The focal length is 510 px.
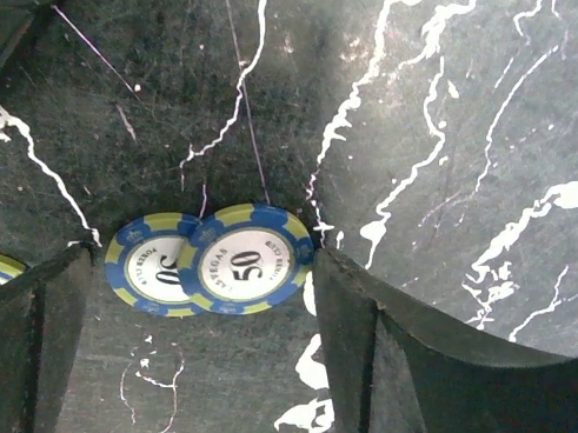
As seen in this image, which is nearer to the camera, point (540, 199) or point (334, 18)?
point (334, 18)

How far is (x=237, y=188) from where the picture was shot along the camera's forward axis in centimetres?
13.7

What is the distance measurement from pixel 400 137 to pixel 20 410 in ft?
0.349

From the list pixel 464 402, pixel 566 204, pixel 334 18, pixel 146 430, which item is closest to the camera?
pixel 464 402

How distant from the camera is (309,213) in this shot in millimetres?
146

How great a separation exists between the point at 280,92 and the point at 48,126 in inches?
2.26

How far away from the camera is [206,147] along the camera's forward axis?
5.05 inches

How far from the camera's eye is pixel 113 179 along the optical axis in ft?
0.428

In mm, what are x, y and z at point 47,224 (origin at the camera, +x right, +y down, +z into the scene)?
(-68, 2, 137)

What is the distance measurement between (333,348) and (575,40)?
0.091 meters

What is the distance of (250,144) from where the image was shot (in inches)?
5.09

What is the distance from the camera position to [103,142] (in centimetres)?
12.4

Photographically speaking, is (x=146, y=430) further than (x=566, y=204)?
Yes

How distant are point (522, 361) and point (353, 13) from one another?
0.078 metres

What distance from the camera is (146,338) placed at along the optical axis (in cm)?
17.1

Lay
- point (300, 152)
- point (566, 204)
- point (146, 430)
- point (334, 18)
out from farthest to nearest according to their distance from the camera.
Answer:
point (146, 430), point (566, 204), point (300, 152), point (334, 18)

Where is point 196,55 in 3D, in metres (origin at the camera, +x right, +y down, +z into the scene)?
(-0.021, -0.037, 0.113)

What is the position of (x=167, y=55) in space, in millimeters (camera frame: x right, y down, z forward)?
(-28, -37, 112)

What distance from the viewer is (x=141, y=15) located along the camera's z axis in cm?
10.6

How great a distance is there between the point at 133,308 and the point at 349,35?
106 millimetres

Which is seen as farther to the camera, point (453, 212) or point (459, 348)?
point (453, 212)

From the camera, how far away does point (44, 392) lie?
0.105m

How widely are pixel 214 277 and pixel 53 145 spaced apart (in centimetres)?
5.8
